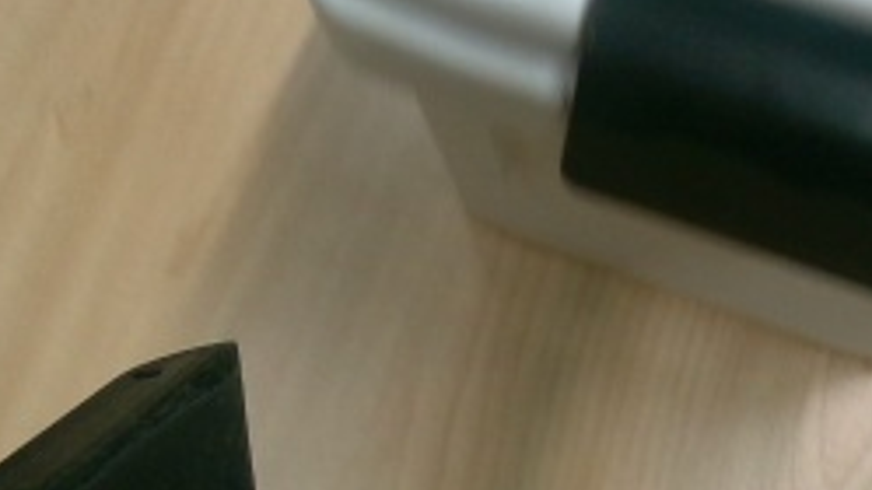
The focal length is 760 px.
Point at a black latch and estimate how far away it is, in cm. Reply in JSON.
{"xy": [849, 145], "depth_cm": 10.4}
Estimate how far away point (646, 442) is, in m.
0.24
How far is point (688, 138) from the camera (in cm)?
11.0
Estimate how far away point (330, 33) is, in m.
0.13
